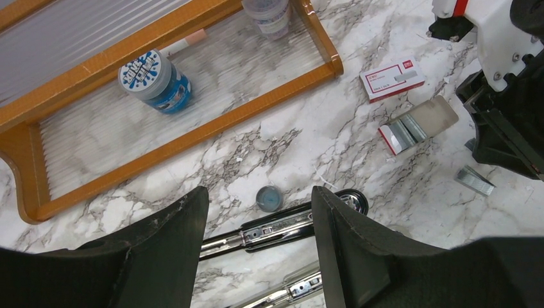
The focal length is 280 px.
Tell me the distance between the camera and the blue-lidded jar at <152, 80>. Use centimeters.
33.0
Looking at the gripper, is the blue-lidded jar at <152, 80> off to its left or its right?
left
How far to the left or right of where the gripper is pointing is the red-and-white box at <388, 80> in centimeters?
right by 15.0
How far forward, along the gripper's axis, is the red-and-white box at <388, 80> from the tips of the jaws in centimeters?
21.1
